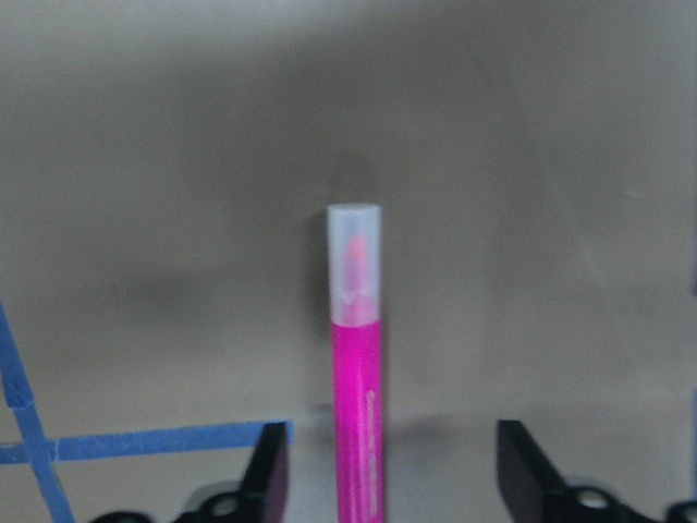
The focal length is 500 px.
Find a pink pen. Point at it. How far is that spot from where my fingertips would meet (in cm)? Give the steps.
Where the fingertips would meet: at (390, 444), depth ~ 16.0 cm
Pink pen: at (354, 222), depth ~ 15.1 cm
Forward = object depth - fingertip depth = 15.1 - 16.0 = -0.9 cm
Right of the fingertips ~ -1.2 cm
Down from the fingertips ~ -7.0 cm
Straight-line distance = sqrt(forward**2 + right**2 + down**2) = sqrt((-0.9)**2 + (-1.2)**2 + (-7.0)**2) = 7.2 cm
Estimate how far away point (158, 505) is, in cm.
19.8
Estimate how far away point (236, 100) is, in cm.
15.5
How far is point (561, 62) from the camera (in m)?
0.142
